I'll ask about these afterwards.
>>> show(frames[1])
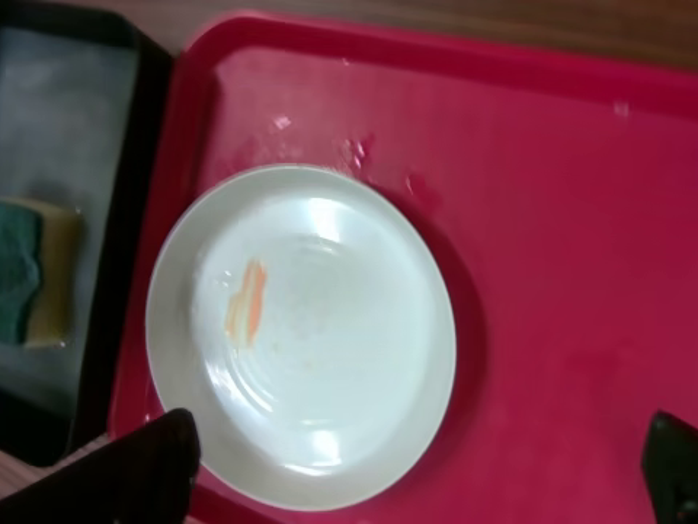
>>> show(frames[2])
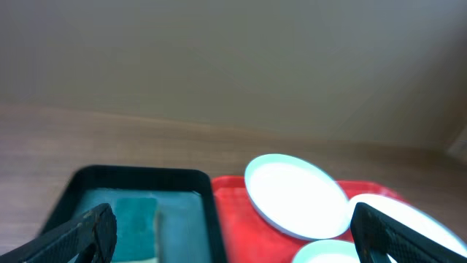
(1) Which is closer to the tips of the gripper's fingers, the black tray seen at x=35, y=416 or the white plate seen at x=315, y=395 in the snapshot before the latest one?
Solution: white plate
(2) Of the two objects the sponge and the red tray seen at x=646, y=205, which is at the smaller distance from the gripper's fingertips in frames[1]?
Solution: red tray
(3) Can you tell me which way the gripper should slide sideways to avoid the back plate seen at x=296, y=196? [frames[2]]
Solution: left
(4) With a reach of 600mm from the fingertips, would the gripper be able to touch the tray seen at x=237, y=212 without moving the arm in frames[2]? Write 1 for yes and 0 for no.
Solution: 1
